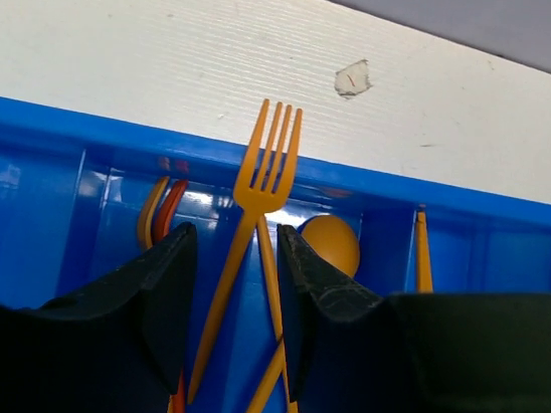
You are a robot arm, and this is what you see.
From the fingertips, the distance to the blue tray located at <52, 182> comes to 13 centimetres.
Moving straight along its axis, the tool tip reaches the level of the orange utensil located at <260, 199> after 2 centimetres.
